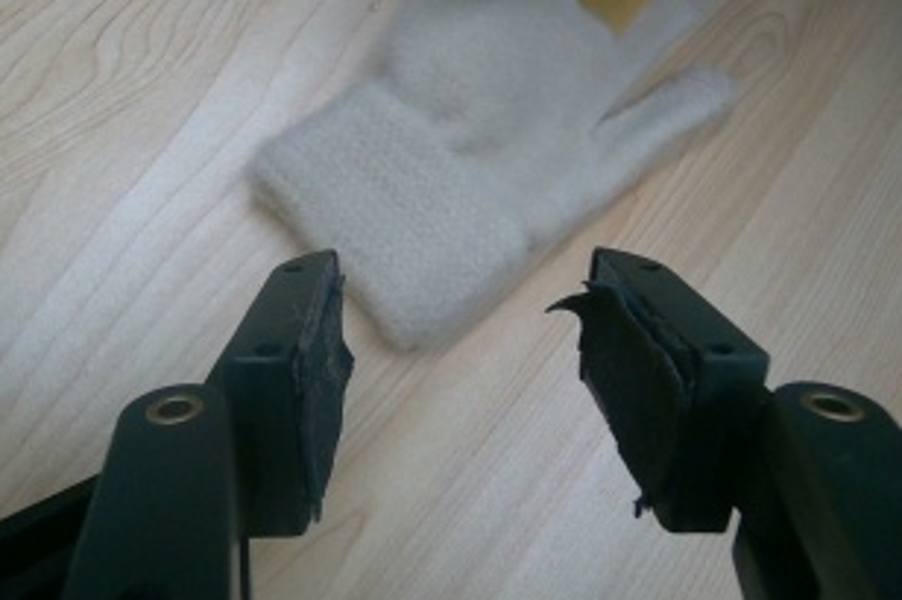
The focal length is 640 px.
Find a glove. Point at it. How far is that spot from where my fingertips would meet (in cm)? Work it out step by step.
Where the fingertips would meet: pixel (478, 324), depth ≈ 11.2 cm
Glove: pixel (478, 144), depth ≈ 19.5 cm
Forward = object depth - fingertip depth = 19.5 - 11.2 = 8.3 cm
Right of the fingertips ≈ 0.8 cm
Down from the fingertips ≈ -5.4 cm
Straight-line distance = √(forward² + right² + down²) = √(8.3² + 0.8² + (-5.4)²) = 9.9 cm
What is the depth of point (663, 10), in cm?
24.3
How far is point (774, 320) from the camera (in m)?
0.22
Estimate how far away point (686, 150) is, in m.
0.23
